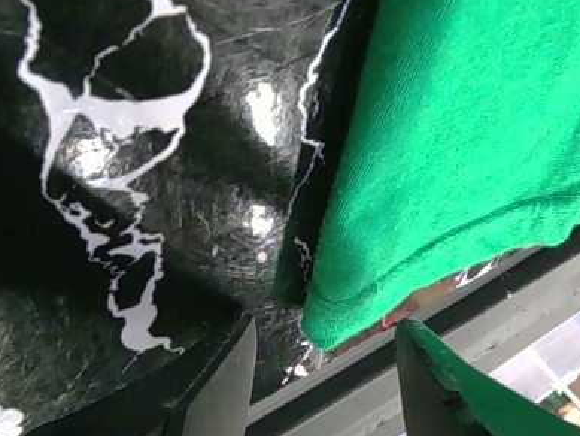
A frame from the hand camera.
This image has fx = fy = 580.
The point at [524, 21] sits 4.7 inches from the camera.
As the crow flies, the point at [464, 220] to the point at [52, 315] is 4.5 inches.
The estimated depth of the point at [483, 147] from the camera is 5.9 inches.
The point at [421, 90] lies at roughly 4.3 inches from the camera.
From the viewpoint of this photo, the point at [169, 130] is 3.8 inches away.
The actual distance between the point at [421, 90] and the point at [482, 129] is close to 1.7 inches.
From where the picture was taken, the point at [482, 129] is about 5.6 inches away.
